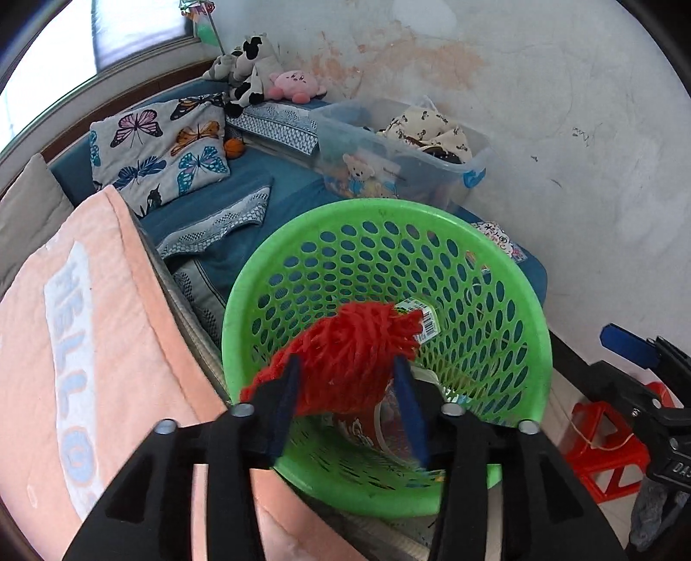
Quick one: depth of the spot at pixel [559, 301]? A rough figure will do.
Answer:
27 inches
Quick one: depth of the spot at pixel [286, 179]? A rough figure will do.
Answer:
32 inches
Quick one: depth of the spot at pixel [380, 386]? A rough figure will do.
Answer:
5 inches
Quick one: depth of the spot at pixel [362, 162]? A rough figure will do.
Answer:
23 inches
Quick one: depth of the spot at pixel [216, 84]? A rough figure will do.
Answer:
32 inches
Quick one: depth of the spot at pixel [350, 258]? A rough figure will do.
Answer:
12 inches
